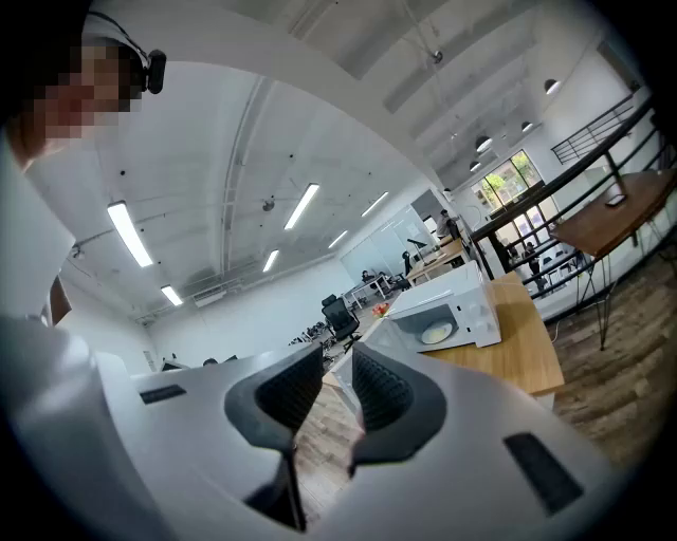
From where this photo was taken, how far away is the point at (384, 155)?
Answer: It's 363.2 cm away.
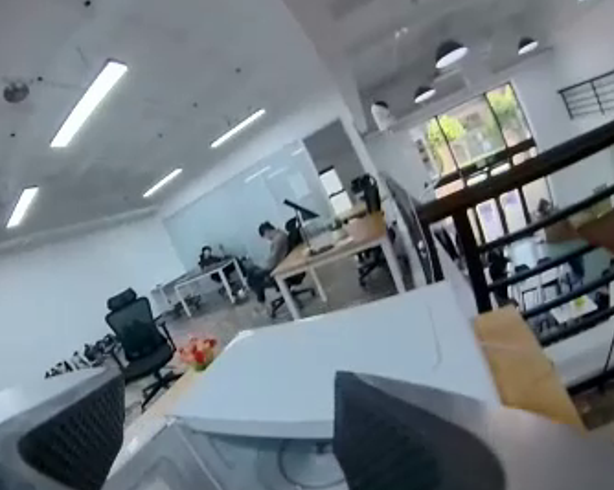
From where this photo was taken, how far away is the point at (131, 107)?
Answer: It's 305.8 cm away.
